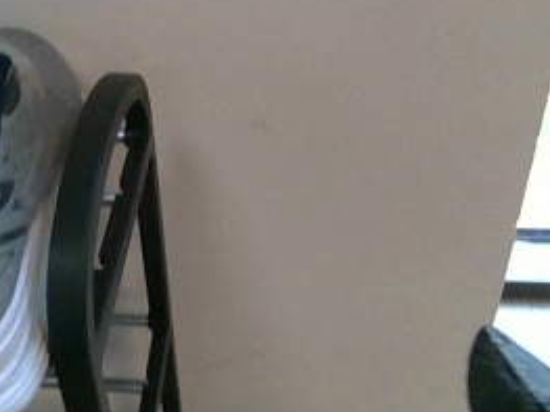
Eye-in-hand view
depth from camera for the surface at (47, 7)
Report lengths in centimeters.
46.9 cm
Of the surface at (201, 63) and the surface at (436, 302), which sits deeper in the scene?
The surface at (436, 302)
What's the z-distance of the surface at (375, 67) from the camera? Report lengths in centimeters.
50.9 cm
